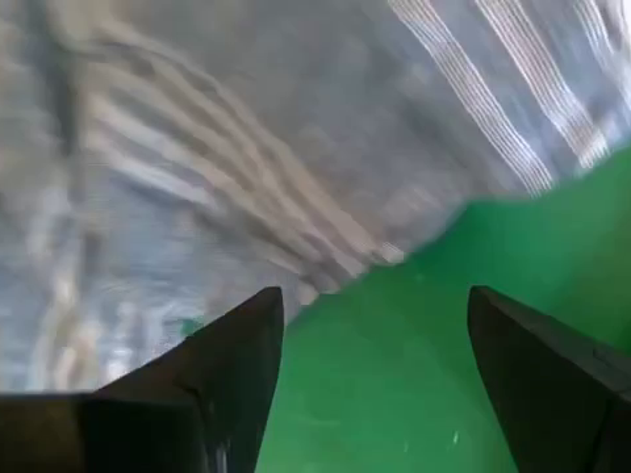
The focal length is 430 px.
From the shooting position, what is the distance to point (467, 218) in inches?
7.41

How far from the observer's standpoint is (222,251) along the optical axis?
22.1 cm

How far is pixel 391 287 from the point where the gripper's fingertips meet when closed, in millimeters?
95

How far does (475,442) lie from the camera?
196 mm

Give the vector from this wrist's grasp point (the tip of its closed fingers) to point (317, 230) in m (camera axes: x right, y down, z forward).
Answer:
(-0.016, -0.022, 0.097)

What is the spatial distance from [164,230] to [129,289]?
0.039 meters

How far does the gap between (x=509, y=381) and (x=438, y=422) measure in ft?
0.435

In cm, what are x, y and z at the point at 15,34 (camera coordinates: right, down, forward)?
(-16.2, -10.9, 23.9)

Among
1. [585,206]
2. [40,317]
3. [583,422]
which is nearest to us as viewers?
[583,422]

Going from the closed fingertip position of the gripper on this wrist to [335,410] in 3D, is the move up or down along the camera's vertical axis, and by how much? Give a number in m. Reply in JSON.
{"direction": "down", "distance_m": 0.069}

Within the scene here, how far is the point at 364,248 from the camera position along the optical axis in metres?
0.199

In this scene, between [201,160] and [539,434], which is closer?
[539,434]

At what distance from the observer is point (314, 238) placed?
8.12 inches

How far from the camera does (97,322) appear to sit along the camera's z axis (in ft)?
0.799

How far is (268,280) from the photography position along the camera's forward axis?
216mm

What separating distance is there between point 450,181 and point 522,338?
105 mm

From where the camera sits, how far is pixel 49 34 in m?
0.233

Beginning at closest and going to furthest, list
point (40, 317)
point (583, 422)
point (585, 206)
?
point (583, 422) → point (585, 206) → point (40, 317)

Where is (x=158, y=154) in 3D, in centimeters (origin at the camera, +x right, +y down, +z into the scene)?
(-8.0, -4.2, 22.4)

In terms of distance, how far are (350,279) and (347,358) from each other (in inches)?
1.57

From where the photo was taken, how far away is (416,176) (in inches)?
6.95

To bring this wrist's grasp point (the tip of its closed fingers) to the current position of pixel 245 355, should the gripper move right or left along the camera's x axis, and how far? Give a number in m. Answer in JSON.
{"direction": "left", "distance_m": 0.029}

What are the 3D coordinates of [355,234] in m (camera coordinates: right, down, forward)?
(0.019, -0.001, 0.199)

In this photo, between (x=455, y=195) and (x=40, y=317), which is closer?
(x=455, y=195)

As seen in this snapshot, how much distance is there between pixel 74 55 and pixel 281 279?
0.160 meters
